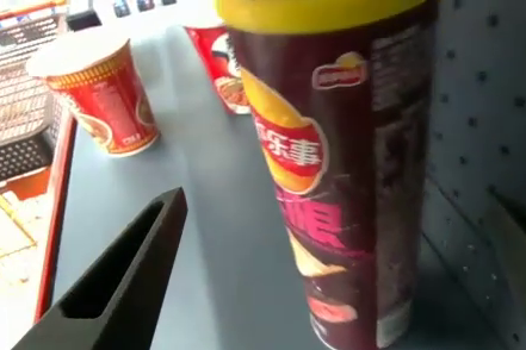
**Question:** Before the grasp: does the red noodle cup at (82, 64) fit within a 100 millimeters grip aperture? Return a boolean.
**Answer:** True

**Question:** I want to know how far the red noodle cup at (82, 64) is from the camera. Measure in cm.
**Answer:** It's roughly 33.5 centimeters from the lens.

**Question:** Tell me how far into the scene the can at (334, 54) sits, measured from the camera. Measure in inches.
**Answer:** 4.0 inches from the camera.

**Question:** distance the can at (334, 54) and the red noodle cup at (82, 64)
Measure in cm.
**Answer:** approx 32.2 centimeters

